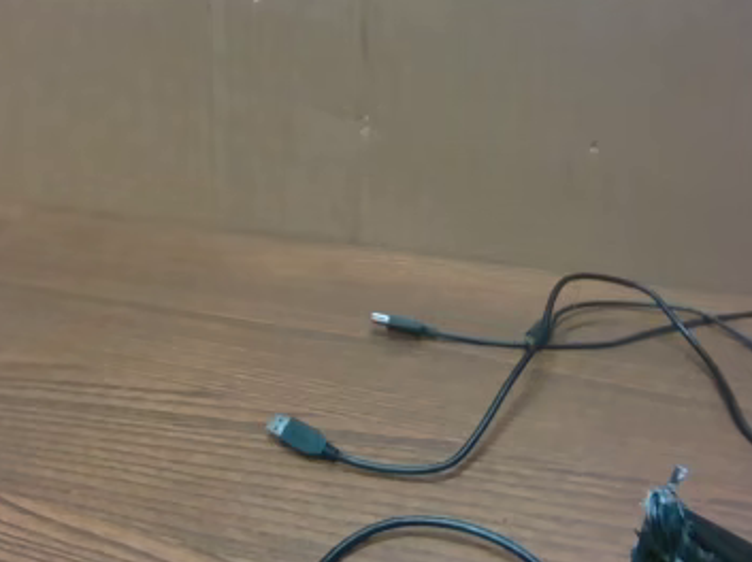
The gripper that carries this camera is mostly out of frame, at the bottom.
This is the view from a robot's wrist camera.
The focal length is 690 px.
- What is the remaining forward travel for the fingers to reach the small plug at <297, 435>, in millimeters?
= 260
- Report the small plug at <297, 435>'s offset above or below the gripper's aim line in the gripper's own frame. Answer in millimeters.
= 179 down
